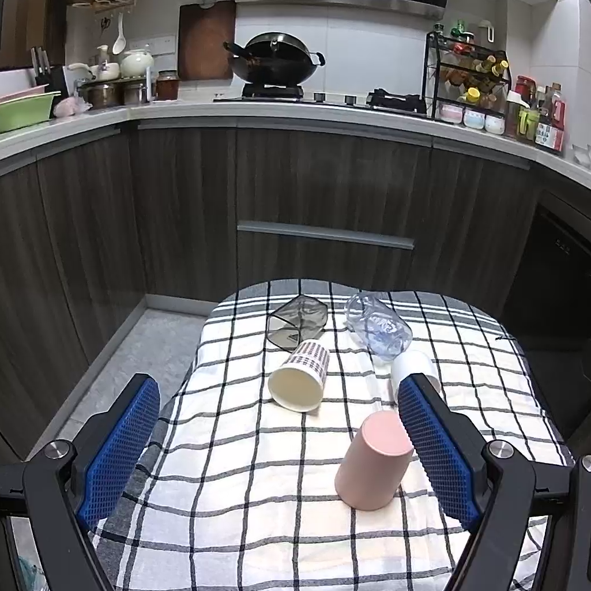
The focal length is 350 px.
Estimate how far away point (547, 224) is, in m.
0.855
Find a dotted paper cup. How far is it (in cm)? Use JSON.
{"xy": [298, 375], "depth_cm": 43.3}
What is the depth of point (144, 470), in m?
0.337
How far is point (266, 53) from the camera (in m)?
0.992
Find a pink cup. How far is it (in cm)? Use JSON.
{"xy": [373, 460], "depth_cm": 29.2}
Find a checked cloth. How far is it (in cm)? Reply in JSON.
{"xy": [236, 504], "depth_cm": 33.1}
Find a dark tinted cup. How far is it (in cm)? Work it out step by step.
Pixel: (296, 321)
Endpoints: (268, 341), (325, 305)
Span in pixels = sqrt((325 - 268)^2 + (341 - 305)^2) = 67 px
Actual span: about 11.3 cm
Distance from the camera = focal length * actual span / span in pixels = 350 * 11.3 / 67 = 59.0 cm
